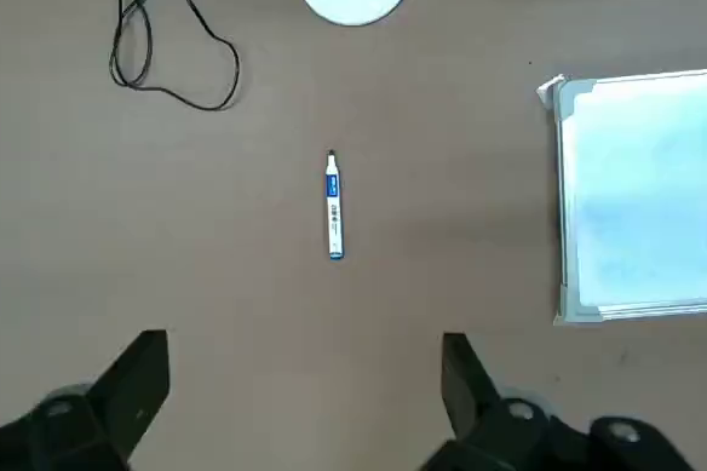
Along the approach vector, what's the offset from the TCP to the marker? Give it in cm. 43.0
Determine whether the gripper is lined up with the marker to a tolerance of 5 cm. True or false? True.
